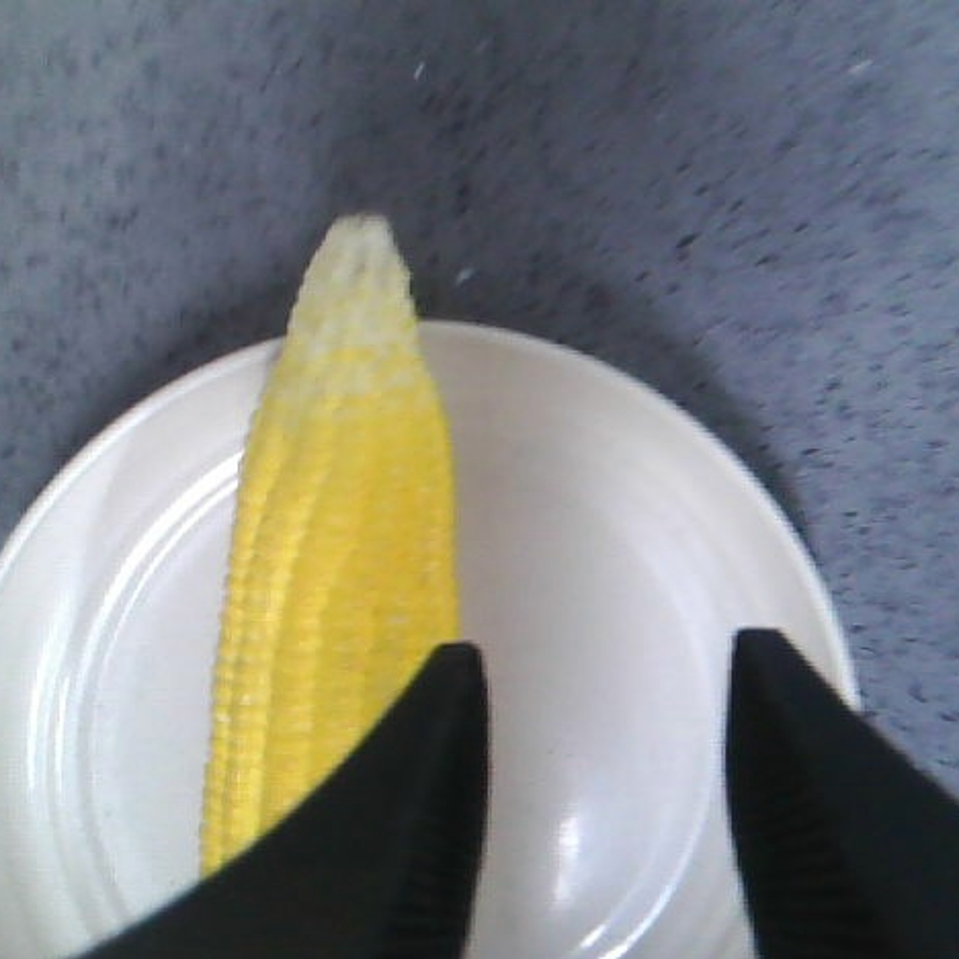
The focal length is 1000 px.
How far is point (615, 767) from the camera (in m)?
0.230
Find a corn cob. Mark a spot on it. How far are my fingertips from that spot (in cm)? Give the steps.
Where the fingertips would meet: pixel (606, 701), depth ≈ 12.0 cm
Corn cob: pixel (343, 595), depth ≈ 19.4 cm
Forward = object depth − fingertip depth = 19.4 − 12.0 = 7.4 cm
Right of the fingertips ≈ -5.0 cm
Down from the fingertips ≈ -0.2 cm
Distance = √(forward² + right² + down²) = √(7.4² + (-5.0)² + (-0.2)²) = 8.9 cm
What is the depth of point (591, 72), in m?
0.232
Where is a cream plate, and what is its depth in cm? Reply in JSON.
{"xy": [619, 541], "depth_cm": 22.5}
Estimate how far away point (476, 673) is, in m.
0.112
